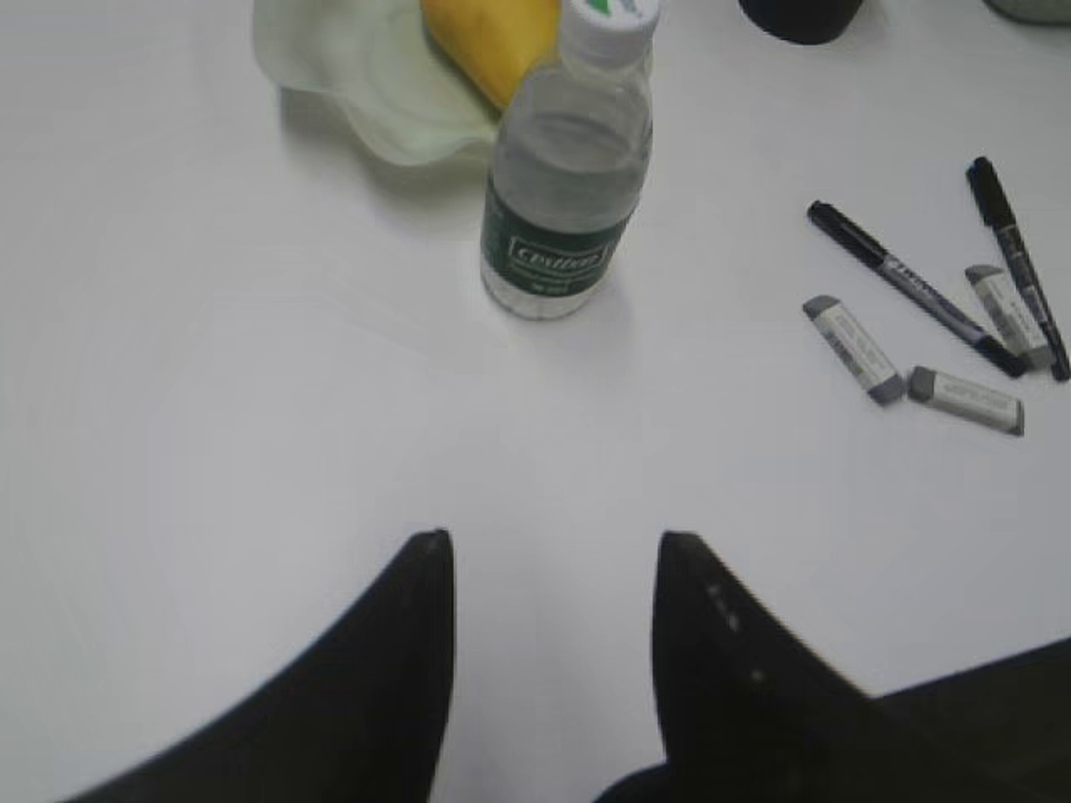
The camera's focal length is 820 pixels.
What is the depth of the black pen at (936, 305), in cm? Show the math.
Physical size ≈ 13.6 cm
Opposite edges: (812, 206), (1021, 373)
Apparent size = √((1021 − 812)² + (373 − 206)²) = 268 px
Depth = focal length × physical size / apparent size = 820 × 13.6 / 268 = 41.6 cm
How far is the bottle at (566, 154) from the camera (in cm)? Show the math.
Physical size ≈ 5.8 cm
Opposite edges: (498, 143), (646, 168)
Apparent size = √((646 − 498)² + (168 − 143)²) = 150 px
Depth = focal length × physical size / apparent size = 820 × 5.8 / 150 = 31.7 cm
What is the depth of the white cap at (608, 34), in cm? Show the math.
Physical size ≈ 3.0 cm
Opposite edges: (559, 34), (651, 34)
Apparent size = 651 − 559 = 92 px
Depth = focal length × physical size / apparent size = 820 × 3.0 / 92 = 26.7 cm
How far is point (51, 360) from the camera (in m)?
0.357
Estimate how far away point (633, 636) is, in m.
0.345
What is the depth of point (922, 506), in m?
0.391
